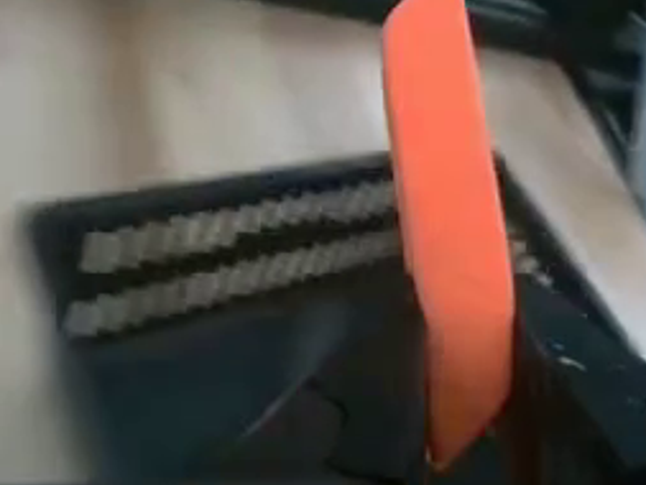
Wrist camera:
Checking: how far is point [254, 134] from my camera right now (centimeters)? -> 29.1 centimeters.
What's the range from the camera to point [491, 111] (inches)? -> 14.3 inches.
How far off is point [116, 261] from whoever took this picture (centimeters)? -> 19.1 centimeters.
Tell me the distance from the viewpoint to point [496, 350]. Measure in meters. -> 0.089 meters.
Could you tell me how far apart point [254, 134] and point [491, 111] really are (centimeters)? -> 12.5 centimeters.
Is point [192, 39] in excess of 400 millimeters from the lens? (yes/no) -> No.
